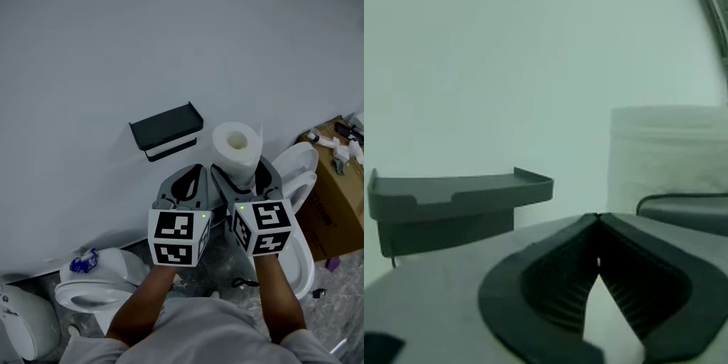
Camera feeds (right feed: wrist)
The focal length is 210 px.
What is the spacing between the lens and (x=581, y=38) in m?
0.335

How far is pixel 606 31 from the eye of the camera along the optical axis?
0.376 meters

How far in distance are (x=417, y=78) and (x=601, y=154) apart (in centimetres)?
34.9

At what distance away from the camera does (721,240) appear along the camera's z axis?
0.067 metres

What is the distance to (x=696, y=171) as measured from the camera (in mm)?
90

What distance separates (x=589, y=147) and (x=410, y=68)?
32.1cm

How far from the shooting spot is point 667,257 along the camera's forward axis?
2.65 inches

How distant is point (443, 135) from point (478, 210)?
0.111m

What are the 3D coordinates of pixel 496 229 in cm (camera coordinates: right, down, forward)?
(-6.6, 6.5, 29.9)

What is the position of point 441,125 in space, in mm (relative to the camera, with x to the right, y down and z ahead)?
(-123, -58, 234)

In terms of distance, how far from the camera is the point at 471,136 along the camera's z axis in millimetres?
260

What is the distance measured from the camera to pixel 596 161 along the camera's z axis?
0.426 m

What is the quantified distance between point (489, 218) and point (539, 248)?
21.8 cm

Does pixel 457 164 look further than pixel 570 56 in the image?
No

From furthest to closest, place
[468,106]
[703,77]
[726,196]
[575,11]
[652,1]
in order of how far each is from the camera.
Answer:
1. [703,77]
2. [652,1]
3. [575,11]
4. [468,106]
5. [726,196]

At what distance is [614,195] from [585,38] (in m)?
0.364

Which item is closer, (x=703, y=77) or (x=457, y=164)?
(x=457, y=164)

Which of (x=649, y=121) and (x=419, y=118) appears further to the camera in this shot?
(x=419, y=118)

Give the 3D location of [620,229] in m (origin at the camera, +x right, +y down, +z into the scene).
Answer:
(0.033, 0.023, 0.094)

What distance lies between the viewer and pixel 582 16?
1.062ft

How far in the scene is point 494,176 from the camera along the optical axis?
272 mm

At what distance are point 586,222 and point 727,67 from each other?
176.24 inches

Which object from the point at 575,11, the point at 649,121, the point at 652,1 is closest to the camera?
the point at 649,121
